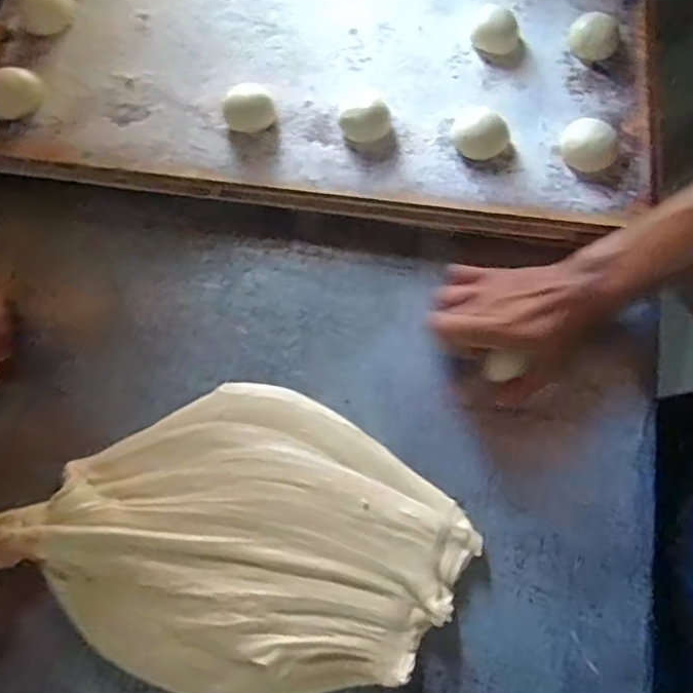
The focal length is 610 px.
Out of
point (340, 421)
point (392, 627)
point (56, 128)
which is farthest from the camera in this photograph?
point (56, 128)

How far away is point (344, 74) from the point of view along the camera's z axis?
52.0cm

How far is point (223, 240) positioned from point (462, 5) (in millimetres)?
311

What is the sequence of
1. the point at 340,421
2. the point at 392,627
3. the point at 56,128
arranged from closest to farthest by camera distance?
1. the point at 392,627
2. the point at 340,421
3. the point at 56,128

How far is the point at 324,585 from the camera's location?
0.433 meters

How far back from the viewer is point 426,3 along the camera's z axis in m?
0.536

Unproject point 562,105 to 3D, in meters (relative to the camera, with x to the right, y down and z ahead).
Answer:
(0.188, -0.210, 0.497)

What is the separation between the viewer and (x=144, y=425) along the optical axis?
1.619 ft

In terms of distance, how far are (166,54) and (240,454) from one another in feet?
1.196

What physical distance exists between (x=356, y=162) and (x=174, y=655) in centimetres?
37.6

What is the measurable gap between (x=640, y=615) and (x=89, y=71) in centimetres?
62.5

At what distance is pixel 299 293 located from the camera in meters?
0.508

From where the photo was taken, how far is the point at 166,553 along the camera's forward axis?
1.466 feet

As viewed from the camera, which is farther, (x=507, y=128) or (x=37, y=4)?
(x=37, y=4)

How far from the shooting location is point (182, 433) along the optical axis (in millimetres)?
478

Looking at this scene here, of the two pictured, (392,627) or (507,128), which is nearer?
(392,627)

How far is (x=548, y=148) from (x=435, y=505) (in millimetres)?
301

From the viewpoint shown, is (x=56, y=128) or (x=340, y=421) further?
(x=56, y=128)

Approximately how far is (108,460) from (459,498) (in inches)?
10.29

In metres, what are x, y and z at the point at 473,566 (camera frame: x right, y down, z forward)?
(0.091, 0.153, 0.448)

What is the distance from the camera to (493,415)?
0.478 metres

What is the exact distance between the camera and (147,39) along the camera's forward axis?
54.9 cm

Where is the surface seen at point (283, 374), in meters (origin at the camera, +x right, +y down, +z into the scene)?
(-0.049, 0.020, 0.497)
